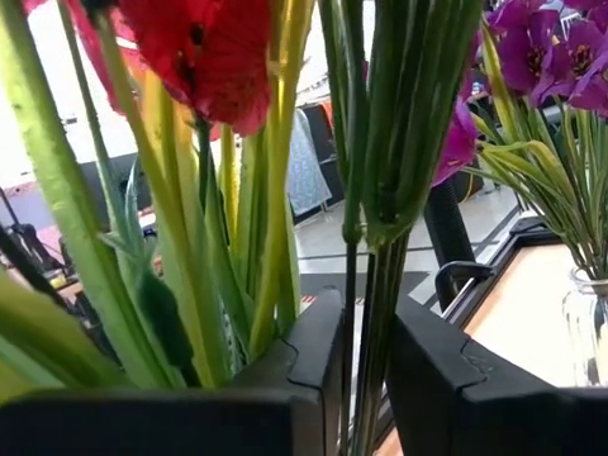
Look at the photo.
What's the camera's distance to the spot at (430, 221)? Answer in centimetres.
~151.1 centimetres.
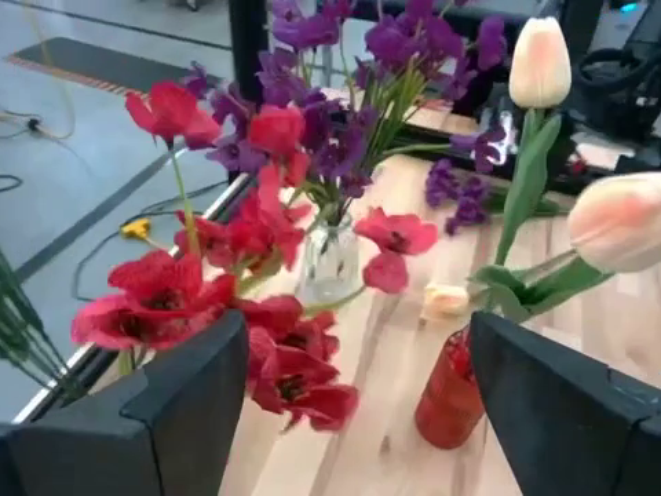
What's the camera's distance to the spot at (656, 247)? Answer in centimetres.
~14.2 centimetres.
